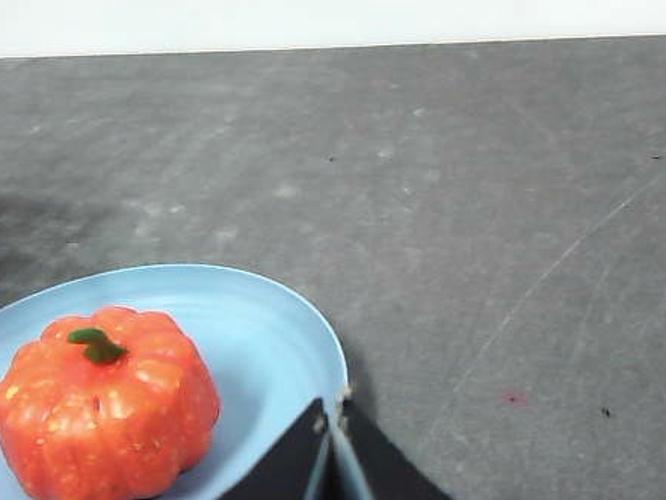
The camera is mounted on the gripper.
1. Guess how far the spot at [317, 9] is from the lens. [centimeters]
74.3 centimeters.
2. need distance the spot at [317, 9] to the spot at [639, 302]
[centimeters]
52.3 centimeters.
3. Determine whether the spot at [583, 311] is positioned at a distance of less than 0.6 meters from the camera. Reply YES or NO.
YES.
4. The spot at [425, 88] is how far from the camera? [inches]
24.3 inches.
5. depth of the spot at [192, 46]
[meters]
0.790 meters.
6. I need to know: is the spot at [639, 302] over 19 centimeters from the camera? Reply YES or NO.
YES.
